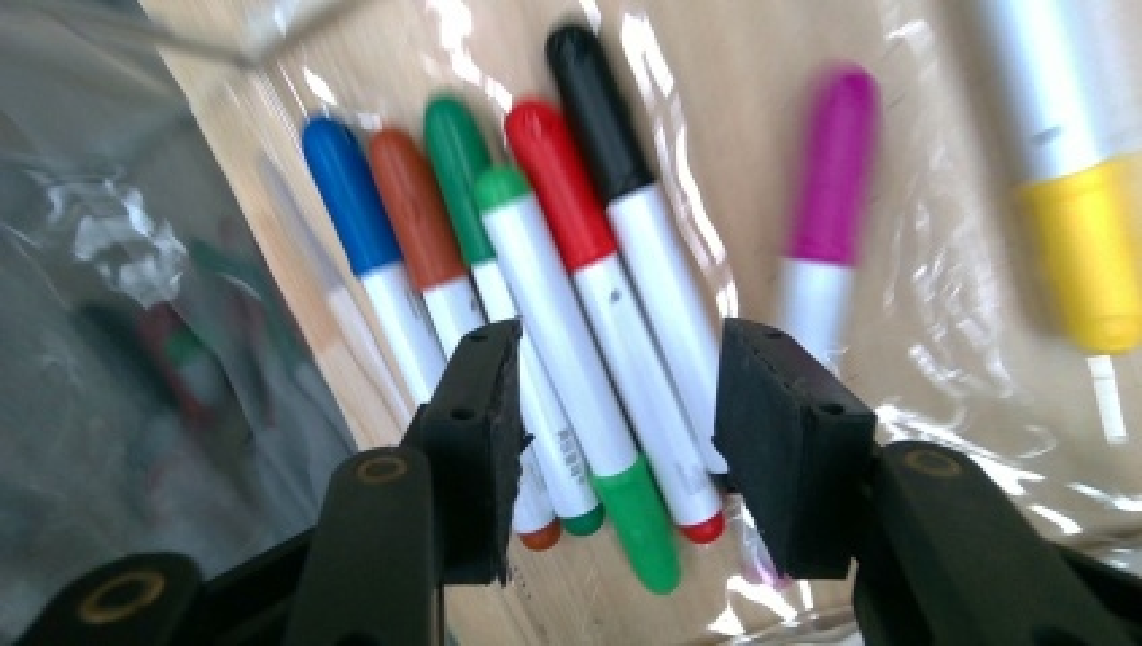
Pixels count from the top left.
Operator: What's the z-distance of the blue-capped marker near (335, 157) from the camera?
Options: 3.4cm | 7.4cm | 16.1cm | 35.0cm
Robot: 16.1cm
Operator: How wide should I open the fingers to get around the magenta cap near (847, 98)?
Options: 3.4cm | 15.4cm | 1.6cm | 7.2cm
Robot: 1.6cm
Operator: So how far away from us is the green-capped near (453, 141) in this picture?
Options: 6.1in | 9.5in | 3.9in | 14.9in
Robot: 6.1in
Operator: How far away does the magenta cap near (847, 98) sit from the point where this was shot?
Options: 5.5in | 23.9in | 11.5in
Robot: 5.5in
